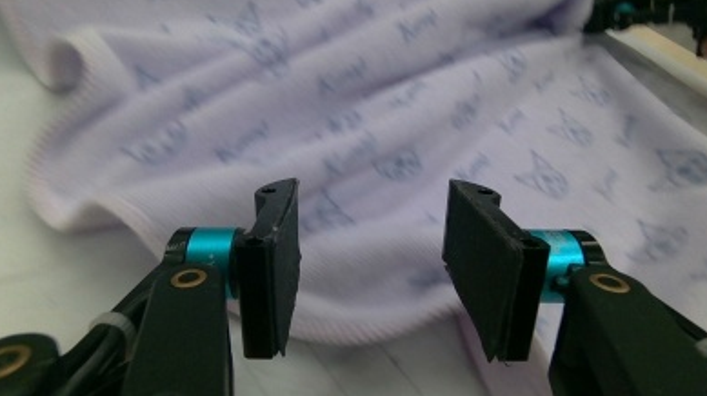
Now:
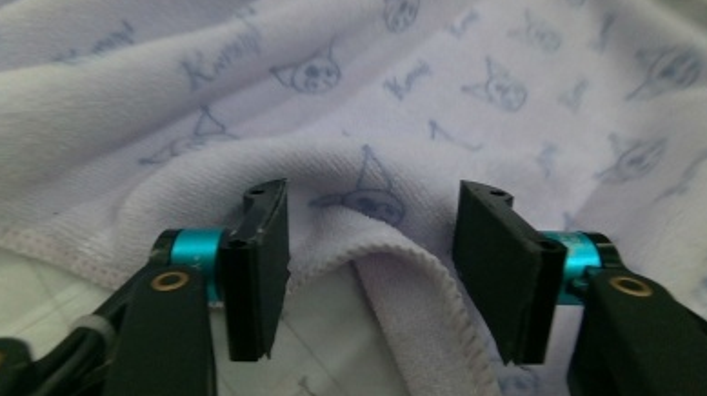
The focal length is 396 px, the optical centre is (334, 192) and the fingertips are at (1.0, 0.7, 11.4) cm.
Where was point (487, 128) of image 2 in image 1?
[538, 213]
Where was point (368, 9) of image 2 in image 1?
[444, 115]
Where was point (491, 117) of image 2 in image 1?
[540, 203]
